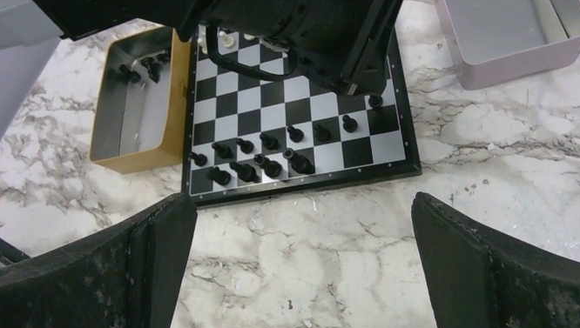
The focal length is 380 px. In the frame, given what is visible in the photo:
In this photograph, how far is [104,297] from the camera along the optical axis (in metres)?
0.091

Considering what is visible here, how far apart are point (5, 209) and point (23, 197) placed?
3.6 cm

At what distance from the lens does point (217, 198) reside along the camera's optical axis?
1.458ft

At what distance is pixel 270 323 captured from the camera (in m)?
0.394

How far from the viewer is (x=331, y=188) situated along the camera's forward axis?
41.0 centimetres

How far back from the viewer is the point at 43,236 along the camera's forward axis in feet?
1.813

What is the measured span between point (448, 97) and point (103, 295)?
0.387 meters

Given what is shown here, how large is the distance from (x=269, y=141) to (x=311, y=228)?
10.9cm

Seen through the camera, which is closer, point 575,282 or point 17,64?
point 575,282

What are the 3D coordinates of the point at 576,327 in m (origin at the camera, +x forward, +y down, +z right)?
(0.053, 0.024, 0.042)

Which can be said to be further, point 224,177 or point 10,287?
point 224,177

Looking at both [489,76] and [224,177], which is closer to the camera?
[489,76]

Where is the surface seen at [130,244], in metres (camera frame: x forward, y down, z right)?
(0.102, 0.021, -0.042)

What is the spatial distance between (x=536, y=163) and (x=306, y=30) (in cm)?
26.1

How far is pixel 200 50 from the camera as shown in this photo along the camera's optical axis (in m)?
0.532

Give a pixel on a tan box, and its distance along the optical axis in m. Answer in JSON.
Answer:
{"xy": [131, 112], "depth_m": 0.562}

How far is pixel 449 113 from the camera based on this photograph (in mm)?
390

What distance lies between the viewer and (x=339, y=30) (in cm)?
26.0
